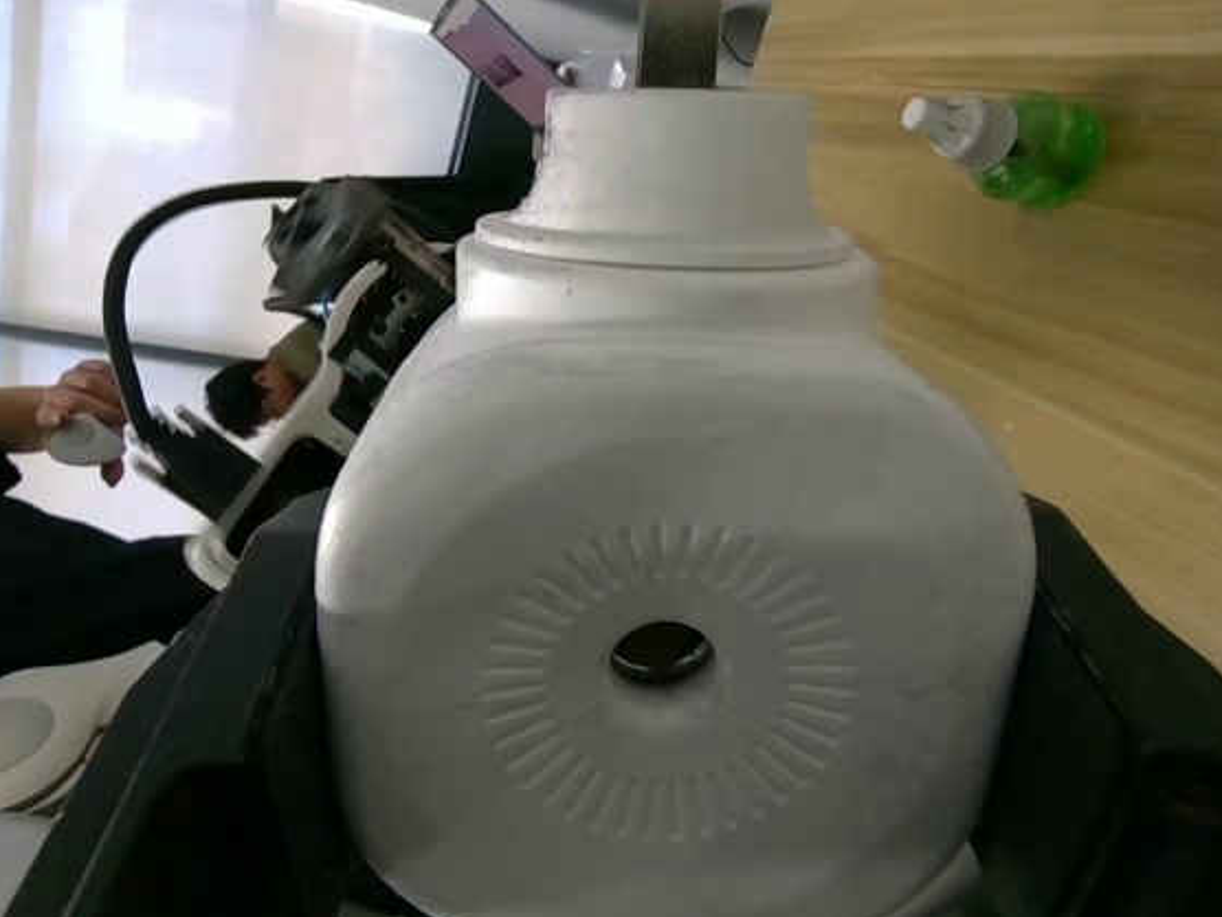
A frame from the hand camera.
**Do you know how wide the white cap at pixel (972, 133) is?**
About 2.5 centimeters

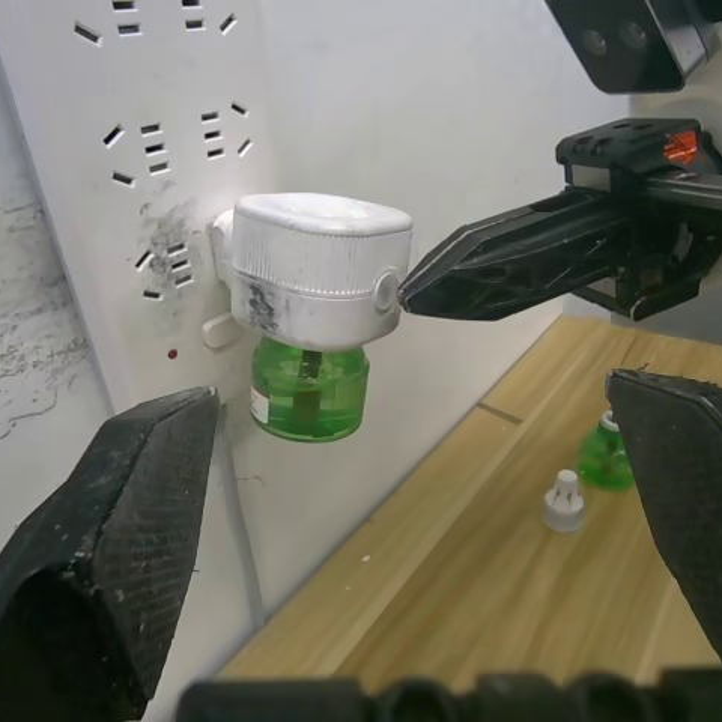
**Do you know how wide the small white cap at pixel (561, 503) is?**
About 2.5 centimeters

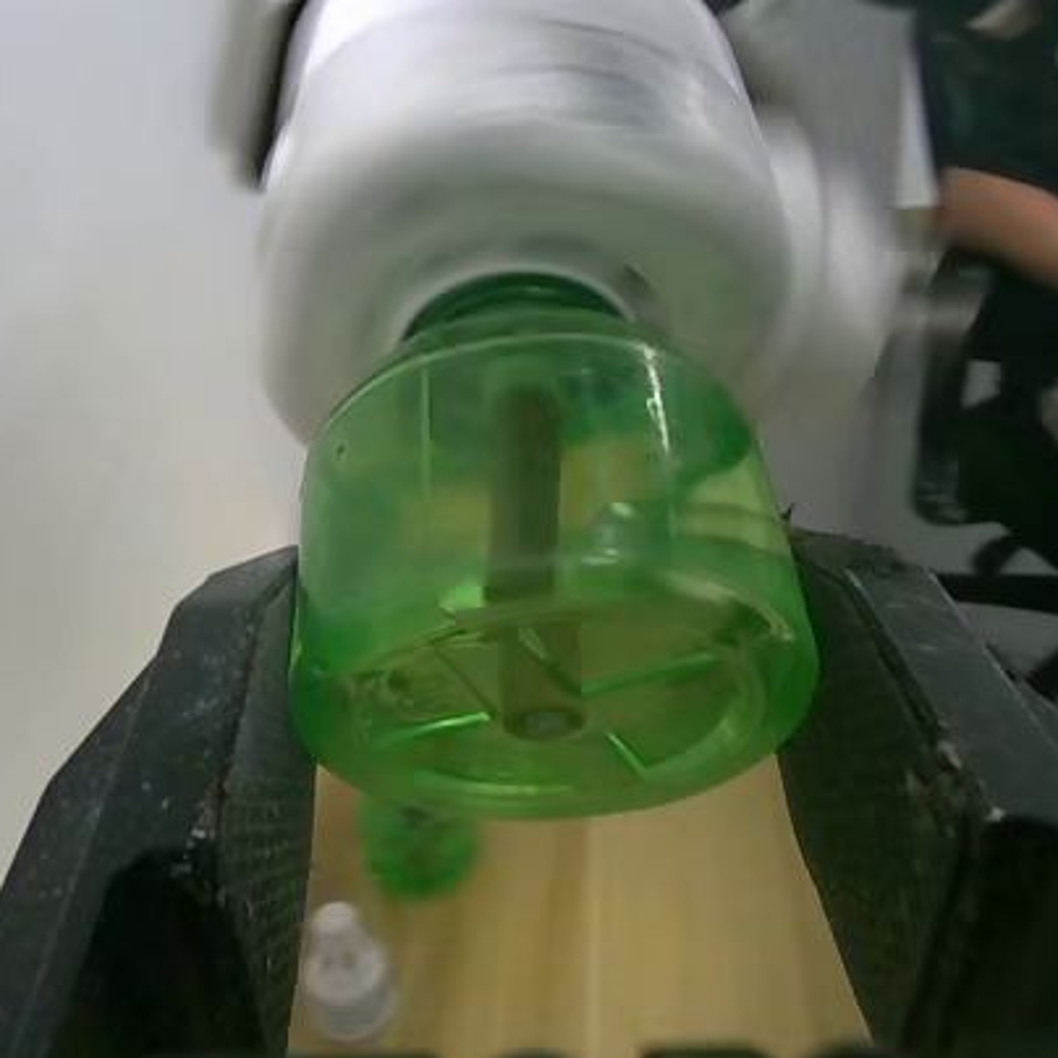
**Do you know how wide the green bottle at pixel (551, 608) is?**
About 3.7 centimeters

